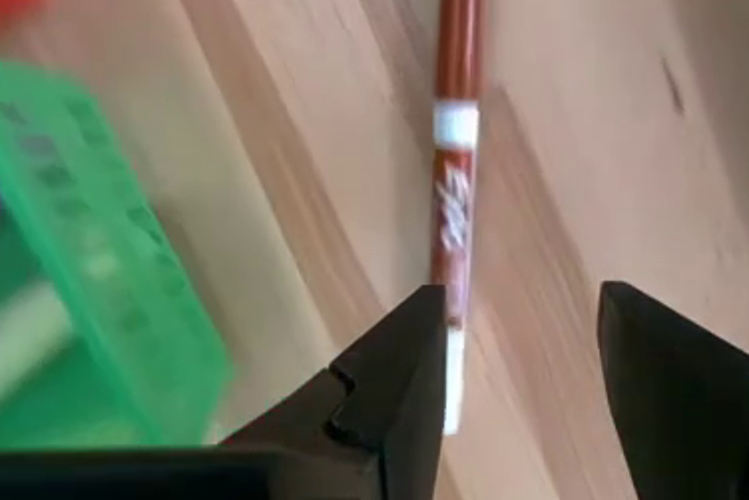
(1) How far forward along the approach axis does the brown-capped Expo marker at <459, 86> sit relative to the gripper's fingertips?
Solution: The brown-capped Expo marker at <459, 86> is 6 cm ahead.
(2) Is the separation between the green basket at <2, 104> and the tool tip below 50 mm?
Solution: No.
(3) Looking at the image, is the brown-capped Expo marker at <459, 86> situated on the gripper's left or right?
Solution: Pretty sure it's left.
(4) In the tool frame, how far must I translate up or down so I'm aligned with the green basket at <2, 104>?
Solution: The TCP, moving up or down in the tool frame to center on the green basket at <2, 104>, needs to go 3 cm up.
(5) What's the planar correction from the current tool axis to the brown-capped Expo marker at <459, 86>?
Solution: To center the brown-capped Expo marker at <459, 86> on the tool axis, the gripper moves 1 cm to the left and 3 cm up.
